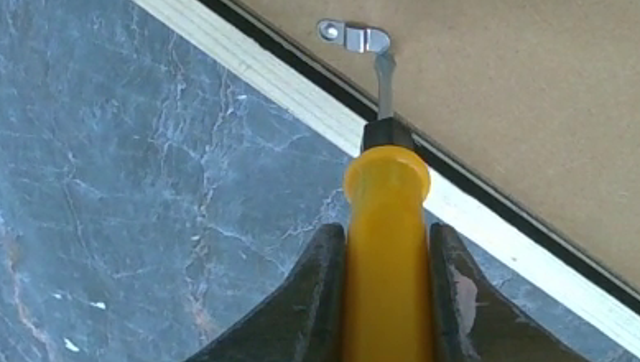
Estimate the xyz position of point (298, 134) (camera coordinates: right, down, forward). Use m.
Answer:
(-0.007, -0.017, 0.258)

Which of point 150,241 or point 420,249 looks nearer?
point 420,249

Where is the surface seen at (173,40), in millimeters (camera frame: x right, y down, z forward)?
(-50, -49, 253)

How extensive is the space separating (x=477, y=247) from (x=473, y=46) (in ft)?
0.24

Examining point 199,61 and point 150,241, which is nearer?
point 199,61

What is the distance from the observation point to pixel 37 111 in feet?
0.98

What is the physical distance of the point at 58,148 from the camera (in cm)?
30.7

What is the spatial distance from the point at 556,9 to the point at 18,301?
31.8 cm

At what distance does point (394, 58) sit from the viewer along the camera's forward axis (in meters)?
0.21

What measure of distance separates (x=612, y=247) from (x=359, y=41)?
107 millimetres

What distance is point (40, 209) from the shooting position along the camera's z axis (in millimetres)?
336

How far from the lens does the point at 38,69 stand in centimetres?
28.4

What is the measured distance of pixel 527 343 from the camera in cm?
8.4

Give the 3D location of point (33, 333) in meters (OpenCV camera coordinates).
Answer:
(-0.151, 0.081, 0.403)

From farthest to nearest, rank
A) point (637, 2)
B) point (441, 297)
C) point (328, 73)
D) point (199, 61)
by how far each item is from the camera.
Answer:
point (199, 61)
point (328, 73)
point (637, 2)
point (441, 297)

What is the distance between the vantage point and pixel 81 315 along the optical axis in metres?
0.38

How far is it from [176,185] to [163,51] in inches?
2.39

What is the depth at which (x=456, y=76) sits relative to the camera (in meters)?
0.21

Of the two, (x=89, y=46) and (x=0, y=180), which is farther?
(x=0, y=180)

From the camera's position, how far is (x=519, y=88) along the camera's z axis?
20.5 cm

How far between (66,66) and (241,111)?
0.234 ft

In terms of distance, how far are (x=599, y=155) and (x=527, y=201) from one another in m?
0.03

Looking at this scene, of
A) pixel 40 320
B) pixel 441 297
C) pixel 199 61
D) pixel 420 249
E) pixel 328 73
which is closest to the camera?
pixel 441 297
